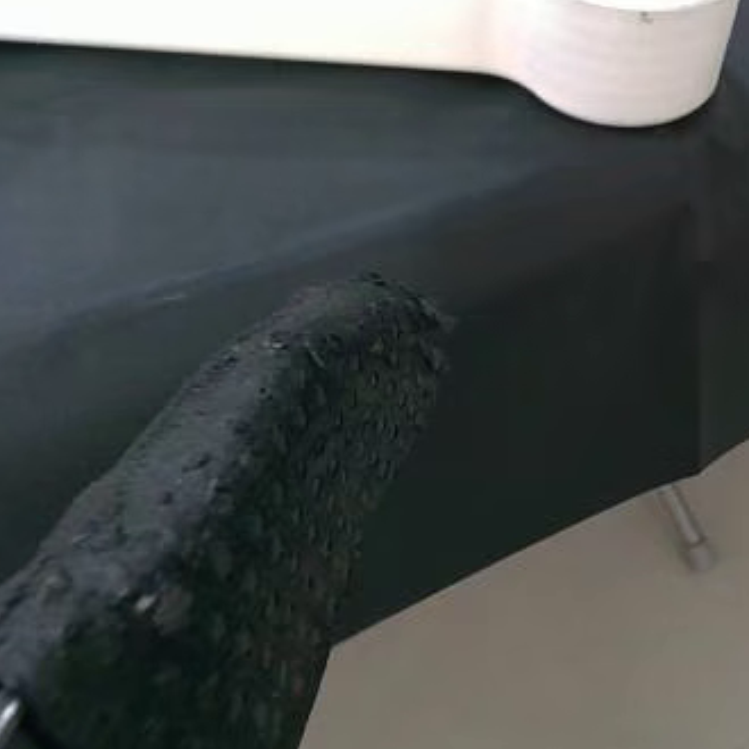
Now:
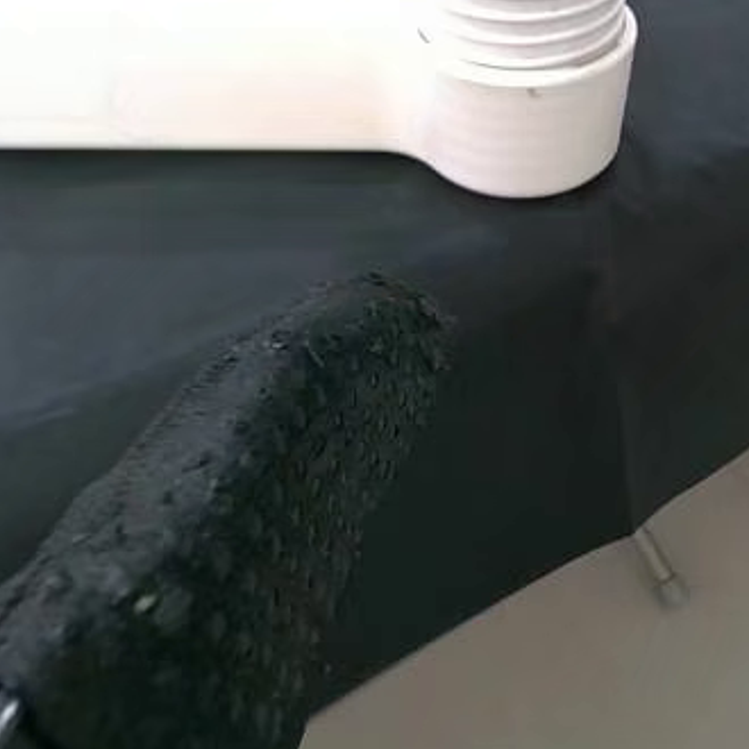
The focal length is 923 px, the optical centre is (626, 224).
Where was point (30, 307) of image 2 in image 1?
[141, 198]
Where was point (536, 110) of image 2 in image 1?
[646, 35]
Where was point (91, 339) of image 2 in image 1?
[200, 232]
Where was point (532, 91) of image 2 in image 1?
[643, 15]
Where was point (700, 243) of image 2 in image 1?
out of view
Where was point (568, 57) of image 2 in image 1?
out of view
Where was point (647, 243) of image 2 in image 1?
[741, 182]
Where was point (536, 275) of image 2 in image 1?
[632, 204]
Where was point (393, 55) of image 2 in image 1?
out of view
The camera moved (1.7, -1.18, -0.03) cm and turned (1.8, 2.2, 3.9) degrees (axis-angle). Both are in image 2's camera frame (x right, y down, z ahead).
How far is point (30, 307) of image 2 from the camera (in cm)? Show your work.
In image 1: (141, 198)
Lens distortion: small
With the camera's turn undone = (141, 198) rotated by (-1.8, -2.2, -3.9) degrees = (95, 262)
Parallax in x = 95 - 30 = 65 px
Pixels from centre = 95 - 626 = -531 px
Depth = (focal length * move right - pixels from centre * move ahead) / parallax = (923 * 1.7 - (-531) * (-0.03)) / 65 = (1569.1 - 15.93) / 65 = 1553.17 / 65 = 23.9 cm
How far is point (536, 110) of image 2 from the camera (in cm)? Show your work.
In image 1: (646, 35)
Lens distortion: small
With the camera's turn undone = (646, 35) rotated by (-1.8, -2.2, -3.9) degrees = (599, 65)
Parallax in x = 599 - 536 = 63 px
Pixels from centre = 599 - 626 = -27 px
Depth = (focal length * move right - pixels from centre * move ahead) / parallax = (923 * 1.7 - (-27) * (-0.03)) / 63 = (1569.1 - 0.81) / 63 = 1568.29 / 63 = 24.9 cm
